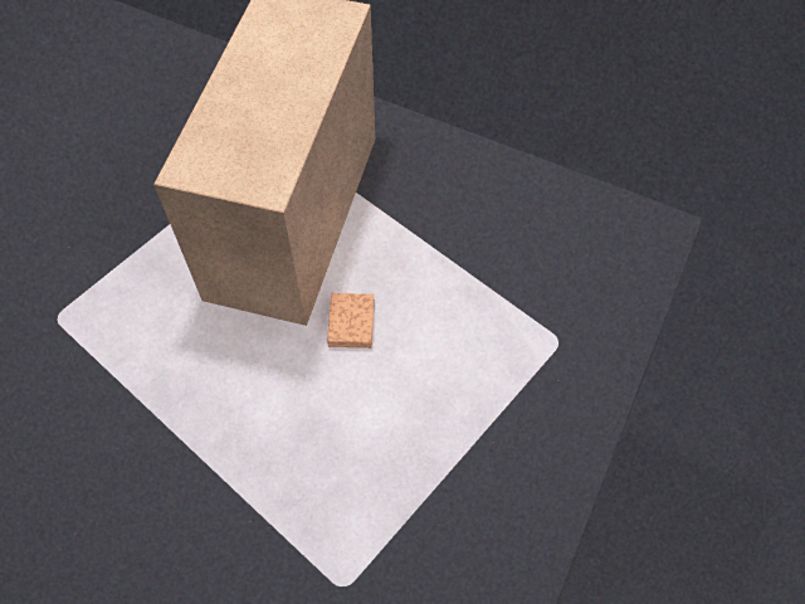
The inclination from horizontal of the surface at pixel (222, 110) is 0 degrees.
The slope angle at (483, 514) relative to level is 0 degrees.
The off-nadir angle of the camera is 30 degrees.
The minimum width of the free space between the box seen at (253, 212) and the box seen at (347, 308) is 1.4 centimeters.
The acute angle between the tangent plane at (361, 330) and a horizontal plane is 0 degrees.
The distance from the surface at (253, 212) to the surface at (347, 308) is 16.9 centimeters.
